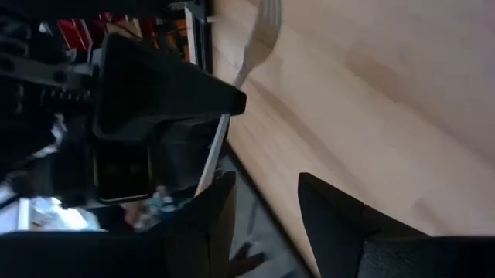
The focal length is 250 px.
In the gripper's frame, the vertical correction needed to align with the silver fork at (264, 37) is 0.076 m up.
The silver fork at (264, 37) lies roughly 0.343 m from the fingertips.
